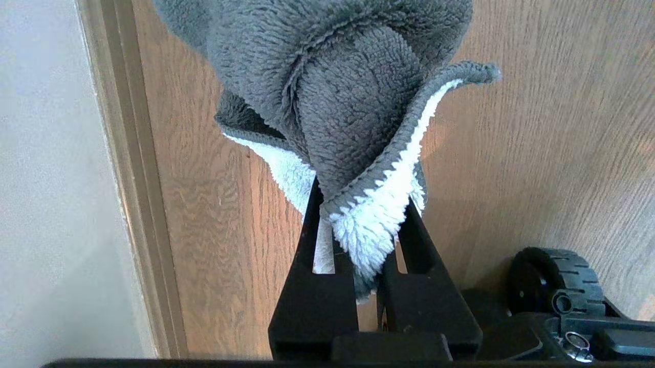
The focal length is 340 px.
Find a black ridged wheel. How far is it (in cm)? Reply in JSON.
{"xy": [560, 294], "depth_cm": 38.9}
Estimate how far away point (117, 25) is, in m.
0.37
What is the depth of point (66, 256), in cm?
35.4
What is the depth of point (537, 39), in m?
0.41
